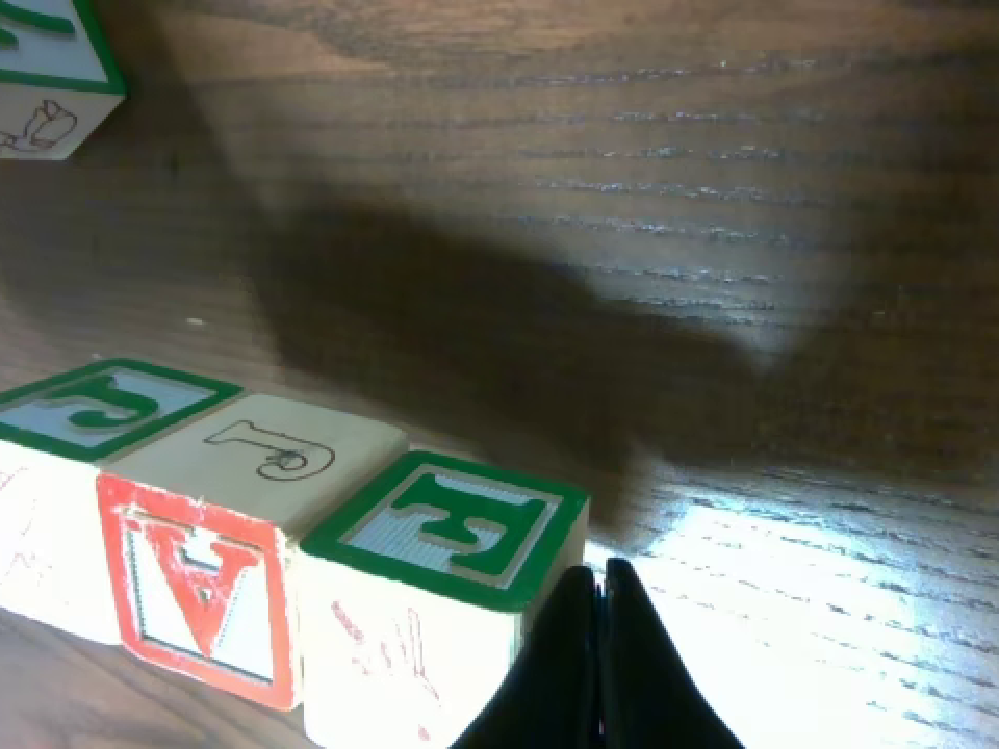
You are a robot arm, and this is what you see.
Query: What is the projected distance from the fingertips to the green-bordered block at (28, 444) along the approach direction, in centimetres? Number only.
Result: 1.0
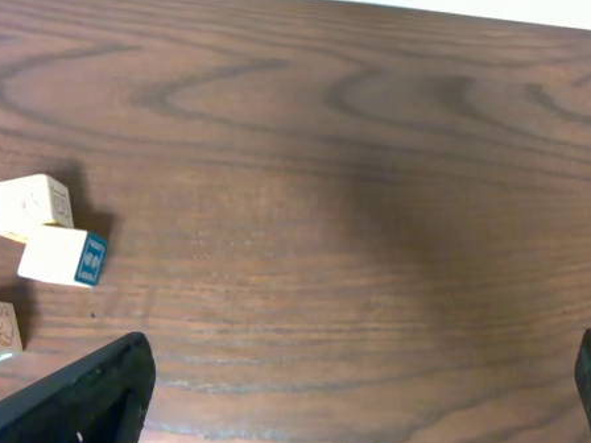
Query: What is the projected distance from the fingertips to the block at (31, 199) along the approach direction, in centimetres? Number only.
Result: 15.7
